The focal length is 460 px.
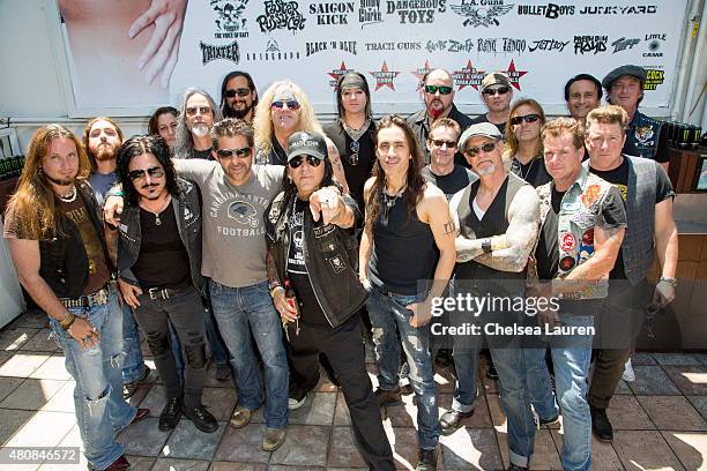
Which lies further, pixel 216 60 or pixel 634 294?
pixel 216 60

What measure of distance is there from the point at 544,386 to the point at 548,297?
95 centimetres

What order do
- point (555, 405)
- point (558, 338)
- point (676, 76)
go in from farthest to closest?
point (676, 76), point (555, 405), point (558, 338)

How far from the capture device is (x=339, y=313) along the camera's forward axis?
9.50 feet

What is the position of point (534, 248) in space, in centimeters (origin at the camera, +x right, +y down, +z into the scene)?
(113, 8, 287)

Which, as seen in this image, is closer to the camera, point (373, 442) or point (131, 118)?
point (373, 442)

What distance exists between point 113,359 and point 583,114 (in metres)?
4.29

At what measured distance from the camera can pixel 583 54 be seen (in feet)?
16.4

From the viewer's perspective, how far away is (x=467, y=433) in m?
3.52

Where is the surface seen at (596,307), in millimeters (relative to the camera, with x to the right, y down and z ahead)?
(1508, 448, 2842)

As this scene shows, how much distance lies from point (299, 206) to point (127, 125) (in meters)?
3.99

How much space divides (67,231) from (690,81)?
20.0ft

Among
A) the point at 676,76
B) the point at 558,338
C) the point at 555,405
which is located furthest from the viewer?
the point at 676,76

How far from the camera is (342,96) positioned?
402 cm

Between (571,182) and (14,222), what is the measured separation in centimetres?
333

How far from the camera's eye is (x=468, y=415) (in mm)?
3646

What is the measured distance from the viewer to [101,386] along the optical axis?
3080 mm

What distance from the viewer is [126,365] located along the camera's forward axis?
4.11 metres

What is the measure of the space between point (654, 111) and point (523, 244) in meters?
3.72

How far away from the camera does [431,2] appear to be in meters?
4.97

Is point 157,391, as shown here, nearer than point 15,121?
Yes

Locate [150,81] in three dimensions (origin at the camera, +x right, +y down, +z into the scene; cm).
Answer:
(-246, -187, 557)

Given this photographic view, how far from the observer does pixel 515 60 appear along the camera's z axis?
16.7 ft
